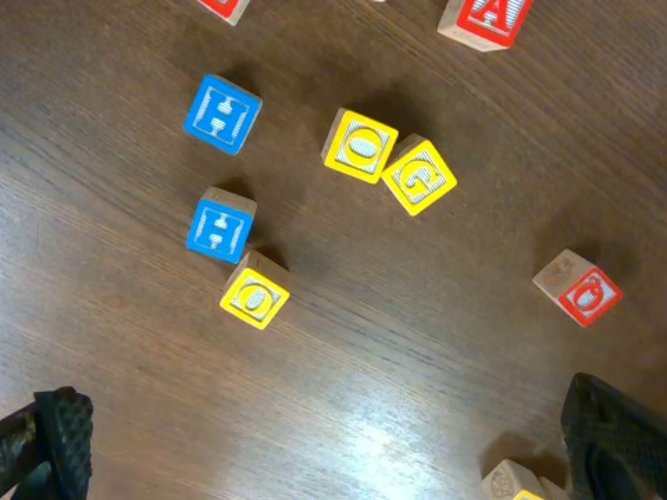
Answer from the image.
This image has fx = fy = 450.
What's the range from the camera to point (557, 221)? (Unit: inches) Format: JSON
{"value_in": 11.4}
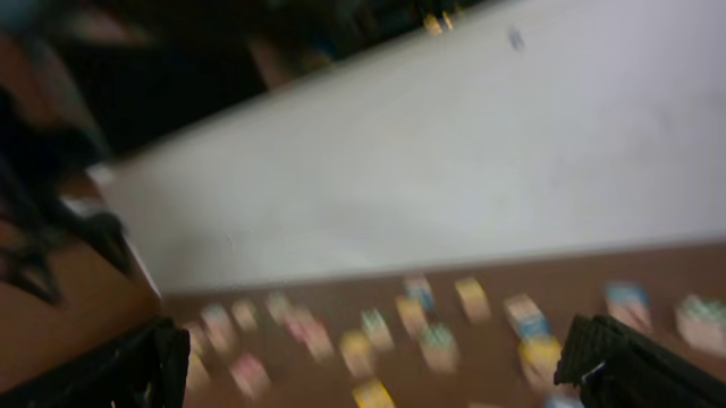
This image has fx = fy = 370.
What's the range from the camera to point (356, 107)? (Unit: inches) Format: JSON
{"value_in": 25.3}
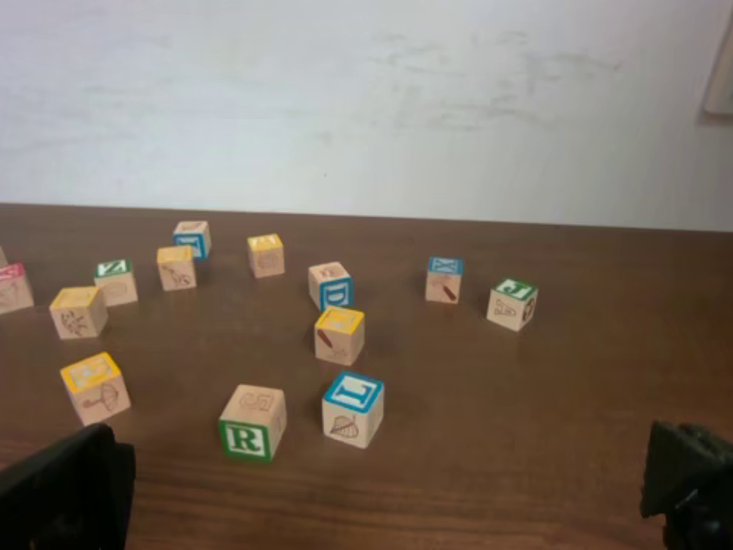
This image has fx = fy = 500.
What's the range from the camera to point (71, 208)? (Unit: inches) Format: JSON
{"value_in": 25.4}
